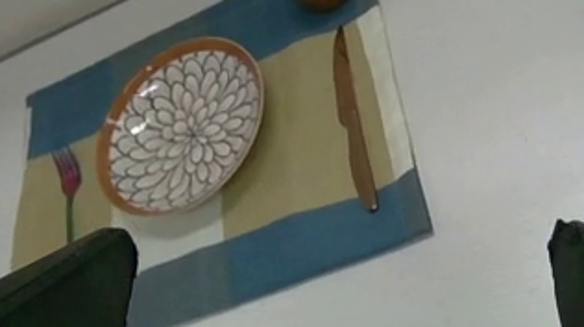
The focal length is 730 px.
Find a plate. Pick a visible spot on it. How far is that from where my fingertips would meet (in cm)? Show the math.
Where the fingertips would meet: pixel (340, 240), depth ≈ 14.9 cm
Plate: pixel (182, 122), depth ≈ 77.7 cm
Forward = object depth - fingertip depth = 77.7 - 14.9 = 62.8 cm
Right of the fingertips ≈ -19.0 cm
Down from the fingertips ≈ -4.3 cm
Distance = √(forward² + right² + down²) = √(62.8² + (-19.0)² + (-4.3)²) = 65.8 cm
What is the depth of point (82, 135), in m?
0.843
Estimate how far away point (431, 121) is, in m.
0.658
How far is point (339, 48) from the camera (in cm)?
73.8
